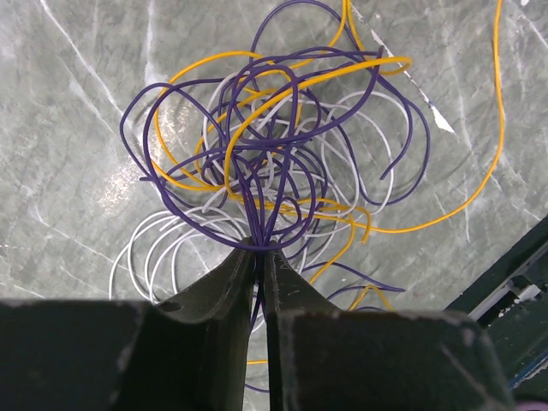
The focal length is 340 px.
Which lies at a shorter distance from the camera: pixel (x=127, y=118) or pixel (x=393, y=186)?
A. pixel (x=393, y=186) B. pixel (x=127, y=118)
B
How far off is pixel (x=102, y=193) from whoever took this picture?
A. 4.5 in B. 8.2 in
B
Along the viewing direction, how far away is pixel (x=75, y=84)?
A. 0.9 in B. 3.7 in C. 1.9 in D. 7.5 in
D
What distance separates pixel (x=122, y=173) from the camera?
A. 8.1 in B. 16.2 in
A
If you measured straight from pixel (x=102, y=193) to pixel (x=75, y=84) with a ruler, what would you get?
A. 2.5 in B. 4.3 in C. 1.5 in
A
